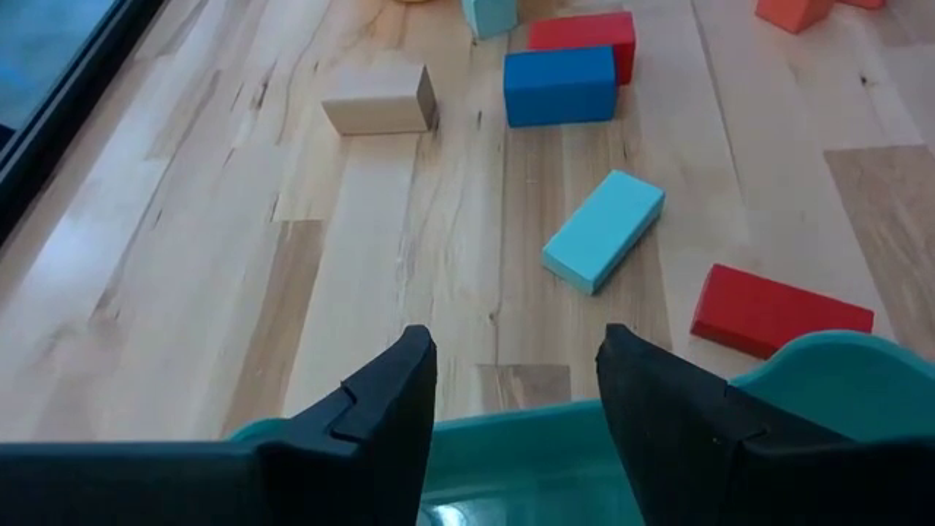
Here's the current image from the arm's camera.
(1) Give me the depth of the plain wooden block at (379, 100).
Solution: It's roughly 27.3 cm from the lens.
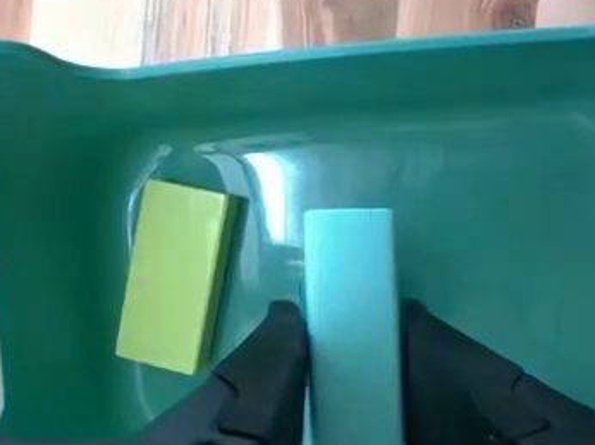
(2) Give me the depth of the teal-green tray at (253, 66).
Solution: It's roughly 13.8 cm from the lens.
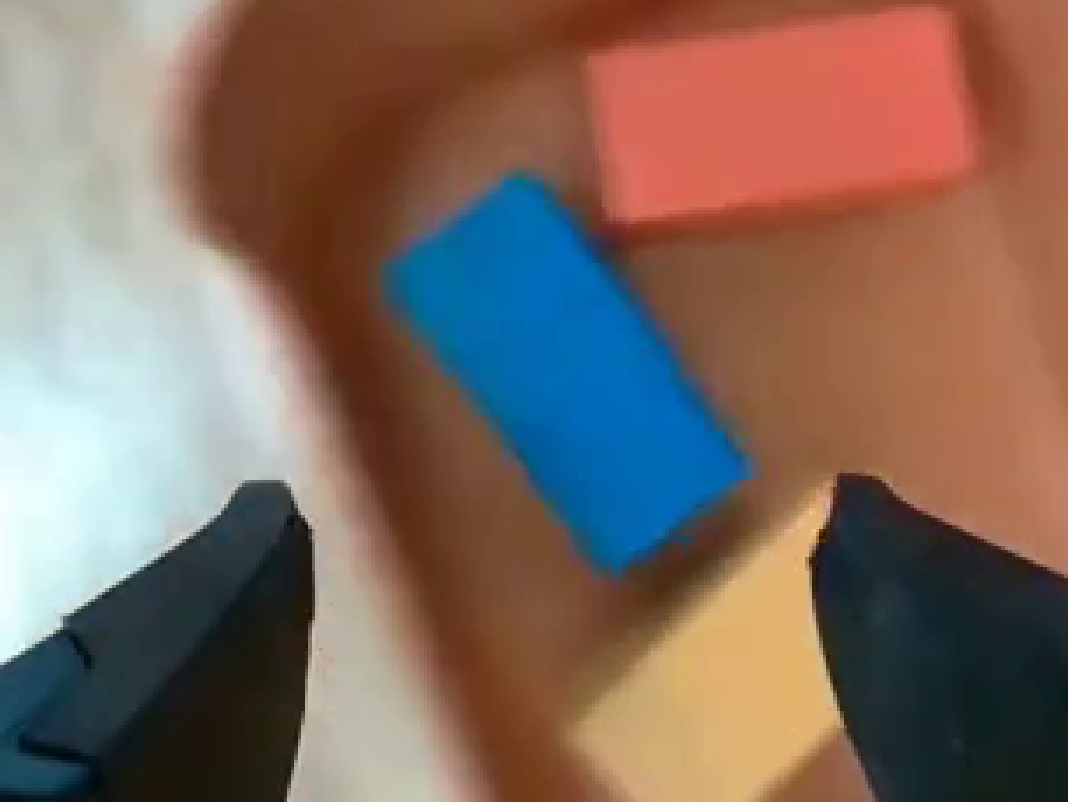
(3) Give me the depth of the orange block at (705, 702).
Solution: It's roughly 17.8 cm from the lens.
